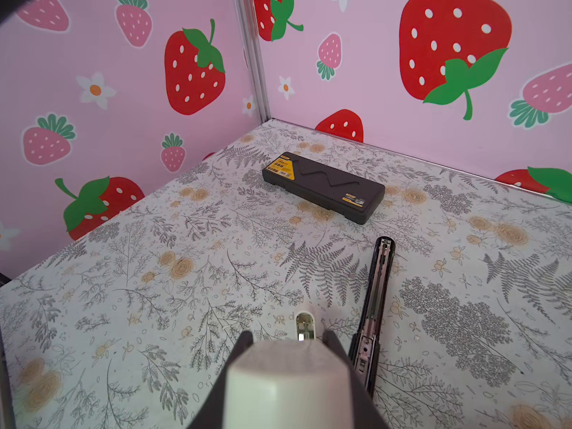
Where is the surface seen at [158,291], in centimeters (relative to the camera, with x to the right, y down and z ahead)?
(-20.0, 11.3, 38.3)

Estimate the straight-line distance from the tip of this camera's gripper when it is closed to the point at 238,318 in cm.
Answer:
26.4

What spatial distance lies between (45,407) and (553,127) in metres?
0.805

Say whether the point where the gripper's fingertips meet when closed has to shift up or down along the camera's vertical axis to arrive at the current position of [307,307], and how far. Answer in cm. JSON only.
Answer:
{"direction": "down", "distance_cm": 7.2}

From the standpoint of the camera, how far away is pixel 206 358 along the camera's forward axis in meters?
0.307

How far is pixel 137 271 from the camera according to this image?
41.7 centimetres

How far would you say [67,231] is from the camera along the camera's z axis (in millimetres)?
531

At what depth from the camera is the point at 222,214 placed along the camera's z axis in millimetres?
487

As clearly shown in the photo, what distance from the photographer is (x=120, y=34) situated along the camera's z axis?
47.4 centimetres

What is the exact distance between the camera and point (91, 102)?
48.0 centimetres

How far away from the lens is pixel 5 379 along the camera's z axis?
32.5cm

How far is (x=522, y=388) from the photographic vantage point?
0.245 meters

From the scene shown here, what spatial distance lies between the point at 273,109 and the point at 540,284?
731mm

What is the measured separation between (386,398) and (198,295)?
0.272 meters

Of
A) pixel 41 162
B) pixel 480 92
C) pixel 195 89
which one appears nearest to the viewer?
pixel 480 92

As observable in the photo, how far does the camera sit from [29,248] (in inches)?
19.44

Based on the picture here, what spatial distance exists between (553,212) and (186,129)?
0.778 meters

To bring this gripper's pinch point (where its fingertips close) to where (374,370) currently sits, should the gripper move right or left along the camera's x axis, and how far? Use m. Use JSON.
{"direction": "right", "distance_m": 0.094}

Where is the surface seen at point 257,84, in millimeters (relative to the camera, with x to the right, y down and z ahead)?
(-88, -378, 739)

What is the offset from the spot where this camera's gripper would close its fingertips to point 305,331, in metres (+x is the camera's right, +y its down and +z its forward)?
(0.021, 0.073, 0.172)

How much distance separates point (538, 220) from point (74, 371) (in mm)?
701

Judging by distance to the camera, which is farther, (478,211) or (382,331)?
(478,211)

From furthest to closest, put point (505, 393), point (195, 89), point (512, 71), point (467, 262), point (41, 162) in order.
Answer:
point (195, 89) > point (41, 162) > point (512, 71) > point (467, 262) > point (505, 393)

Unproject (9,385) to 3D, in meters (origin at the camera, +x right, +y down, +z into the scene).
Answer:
(-0.356, 0.207, 0.319)

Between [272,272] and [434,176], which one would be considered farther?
[434,176]

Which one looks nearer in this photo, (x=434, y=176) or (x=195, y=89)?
(x=434, y=176)

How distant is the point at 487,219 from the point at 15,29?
812 millimetres
